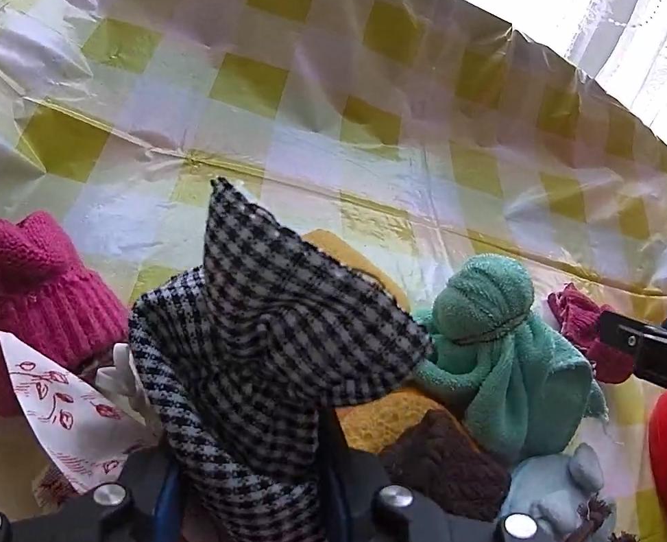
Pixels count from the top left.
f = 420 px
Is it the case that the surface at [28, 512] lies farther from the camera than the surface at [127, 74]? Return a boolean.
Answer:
false
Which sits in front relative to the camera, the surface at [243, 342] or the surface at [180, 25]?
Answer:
surface at [243, 342]
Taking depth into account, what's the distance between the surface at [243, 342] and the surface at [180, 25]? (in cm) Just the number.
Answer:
32.9
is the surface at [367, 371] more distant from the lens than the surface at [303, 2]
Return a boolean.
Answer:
false
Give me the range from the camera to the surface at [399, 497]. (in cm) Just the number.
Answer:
7.7
